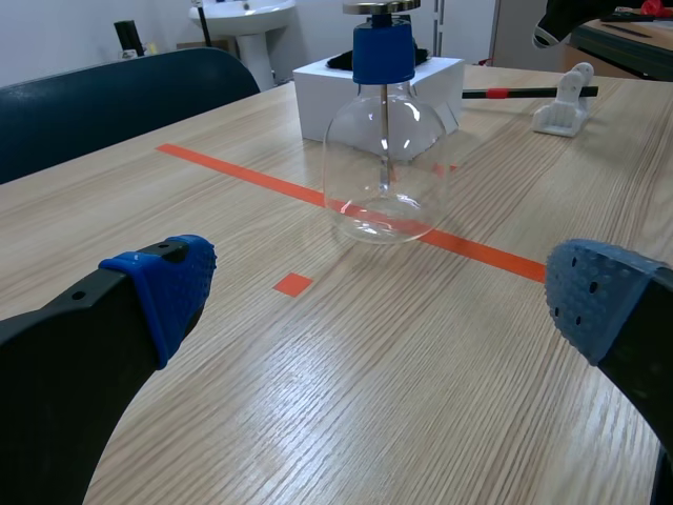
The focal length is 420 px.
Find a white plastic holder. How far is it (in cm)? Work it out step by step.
Position in the image: (562, 118)
Edges: (557, 94), (587, 116)
Apparent span = √((587 - 557)² + (116 - 94)²) = 37 px
True span ≈ 4.0 cm
Depth = focal length · true span / apparent span = 420 · 4.0 / 37 = 45.4 cm
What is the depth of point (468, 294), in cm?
25.9
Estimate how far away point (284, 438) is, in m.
0.189
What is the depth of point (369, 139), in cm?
26.6
